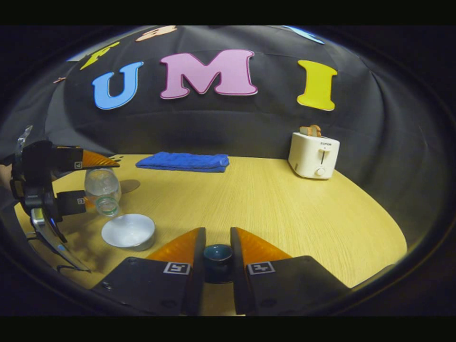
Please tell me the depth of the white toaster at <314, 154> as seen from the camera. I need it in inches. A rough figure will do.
16 in

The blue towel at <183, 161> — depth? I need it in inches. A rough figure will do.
22 in

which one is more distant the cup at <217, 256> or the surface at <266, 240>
the surface at <266, 240>

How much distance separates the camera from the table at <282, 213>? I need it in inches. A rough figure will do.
12 in

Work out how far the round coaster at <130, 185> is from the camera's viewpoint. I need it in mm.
402 mm

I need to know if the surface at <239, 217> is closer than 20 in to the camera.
yes

